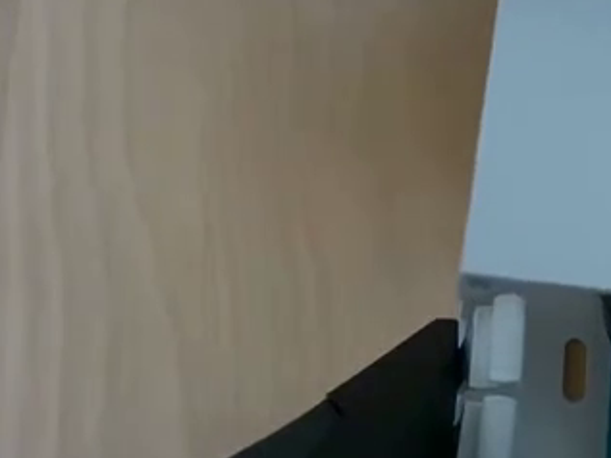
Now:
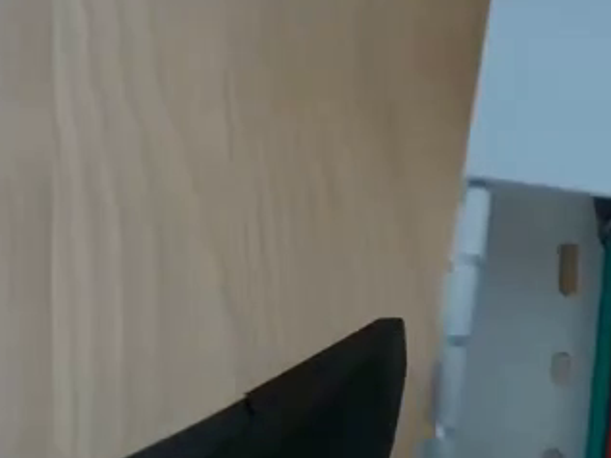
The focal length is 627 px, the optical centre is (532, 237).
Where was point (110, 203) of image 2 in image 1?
[58, 291]
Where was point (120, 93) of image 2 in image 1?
[83, 160]
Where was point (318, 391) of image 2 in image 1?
on the gripper
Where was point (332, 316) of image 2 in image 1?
hidden
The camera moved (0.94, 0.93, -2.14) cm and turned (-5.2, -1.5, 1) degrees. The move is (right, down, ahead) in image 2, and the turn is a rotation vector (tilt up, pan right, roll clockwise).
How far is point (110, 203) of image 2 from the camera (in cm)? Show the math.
Match in image 1: (58, 291)
Lens distortion: too large to triangulate
Estimated depth: about 14.9 cm
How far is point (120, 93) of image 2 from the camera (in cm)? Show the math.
Match in image 1: (83, 160)
Lens distortion: too large to triangulate
Estimated depth: about 16.0 cm
